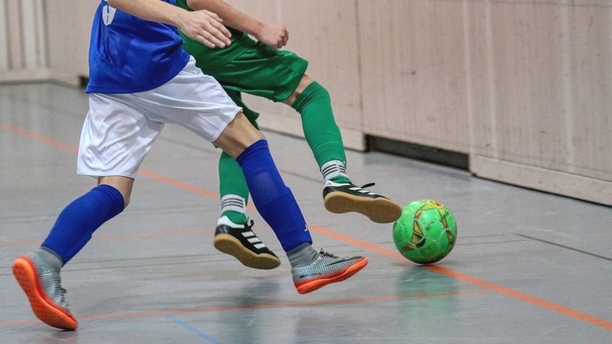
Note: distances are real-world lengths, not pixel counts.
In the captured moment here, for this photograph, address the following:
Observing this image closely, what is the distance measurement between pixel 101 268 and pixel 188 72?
2114 mm

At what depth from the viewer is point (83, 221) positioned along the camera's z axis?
790 cm

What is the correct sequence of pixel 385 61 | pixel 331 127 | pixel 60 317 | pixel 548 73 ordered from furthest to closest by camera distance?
pixel 385 61
pixel 548 73
pixel 331 127
pixel 60 317

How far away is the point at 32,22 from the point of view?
109ft

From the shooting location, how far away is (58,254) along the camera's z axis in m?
7.85

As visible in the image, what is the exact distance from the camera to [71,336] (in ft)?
25.3

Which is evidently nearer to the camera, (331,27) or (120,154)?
(120,154)

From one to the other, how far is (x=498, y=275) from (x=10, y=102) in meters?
18.3

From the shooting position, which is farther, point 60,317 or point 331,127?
point 331,127

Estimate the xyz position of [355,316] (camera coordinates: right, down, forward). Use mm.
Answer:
(180, 524, 7944)

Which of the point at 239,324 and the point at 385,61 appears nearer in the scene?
the point at 239,324

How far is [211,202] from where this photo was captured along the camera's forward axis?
524 inches

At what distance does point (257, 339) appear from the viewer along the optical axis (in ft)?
24.4

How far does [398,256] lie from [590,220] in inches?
72.5

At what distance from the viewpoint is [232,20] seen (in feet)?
28.9

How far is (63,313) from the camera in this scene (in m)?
7.67

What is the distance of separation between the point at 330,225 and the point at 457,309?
11.9 ft

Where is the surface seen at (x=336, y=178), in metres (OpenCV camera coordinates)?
(0.13, 0.03, 9.02)

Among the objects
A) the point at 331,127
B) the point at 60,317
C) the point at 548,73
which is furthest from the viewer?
the point at 548,73

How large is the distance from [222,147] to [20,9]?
82.8ft

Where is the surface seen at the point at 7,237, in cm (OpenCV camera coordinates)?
(-156, 34, 1144)

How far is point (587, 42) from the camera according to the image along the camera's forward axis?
12.4 meters

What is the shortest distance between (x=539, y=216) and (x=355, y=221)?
99 cm
